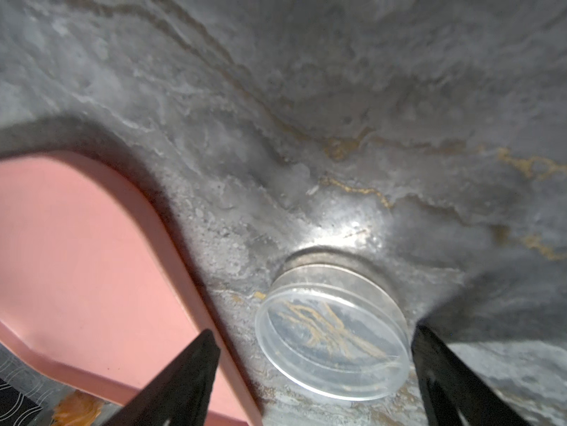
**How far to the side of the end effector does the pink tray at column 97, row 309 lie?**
Left by 6.0 inches.

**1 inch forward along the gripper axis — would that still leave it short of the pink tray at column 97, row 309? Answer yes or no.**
Yes.

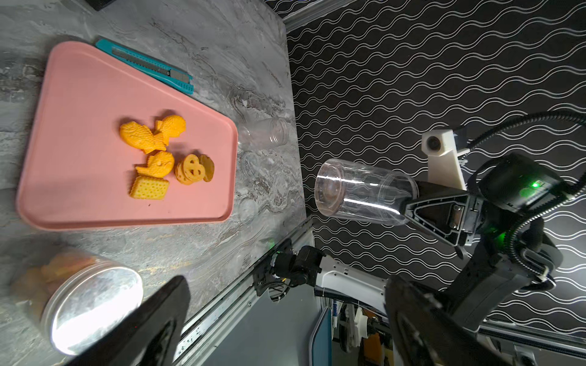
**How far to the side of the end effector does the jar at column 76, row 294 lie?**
Left by 6.7 inches.

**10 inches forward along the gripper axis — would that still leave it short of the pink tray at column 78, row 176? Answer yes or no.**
No.

